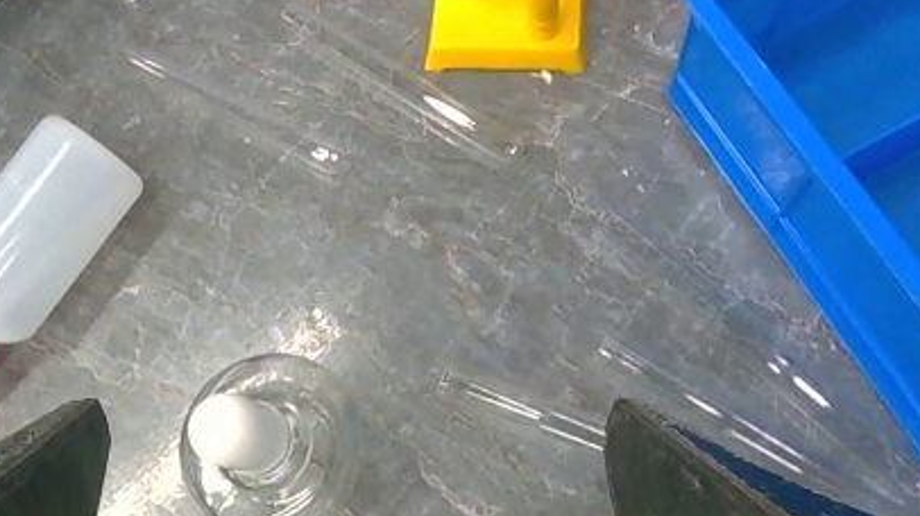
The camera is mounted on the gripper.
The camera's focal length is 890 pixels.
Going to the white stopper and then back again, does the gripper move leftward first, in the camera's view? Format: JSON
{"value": "yes"}
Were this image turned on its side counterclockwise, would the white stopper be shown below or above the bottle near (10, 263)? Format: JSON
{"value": "above"}
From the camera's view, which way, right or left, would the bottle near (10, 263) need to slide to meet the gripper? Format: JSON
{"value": "right"}
